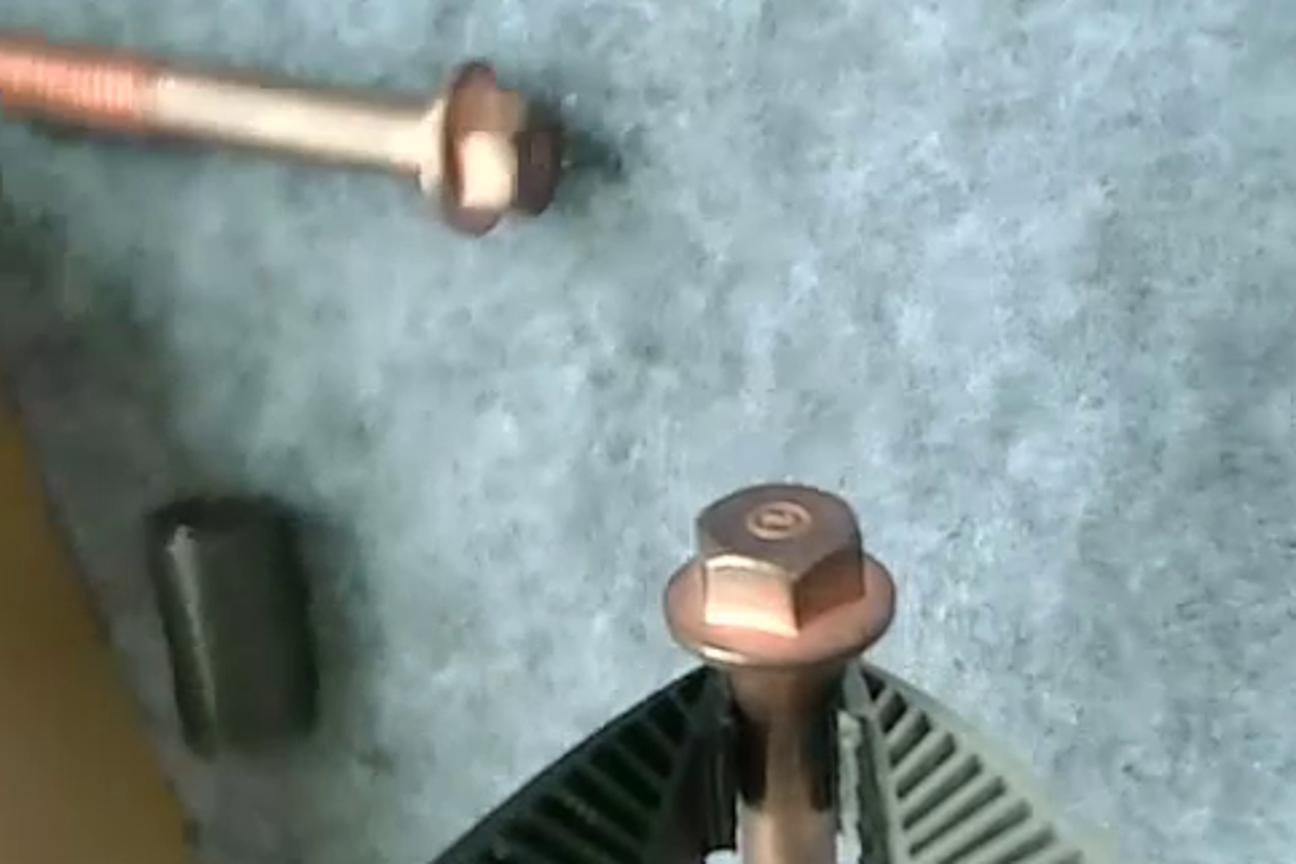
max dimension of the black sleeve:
3.6 centimetres
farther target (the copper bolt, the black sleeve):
the black sleeve
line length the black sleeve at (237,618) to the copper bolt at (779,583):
9.6 centimetres
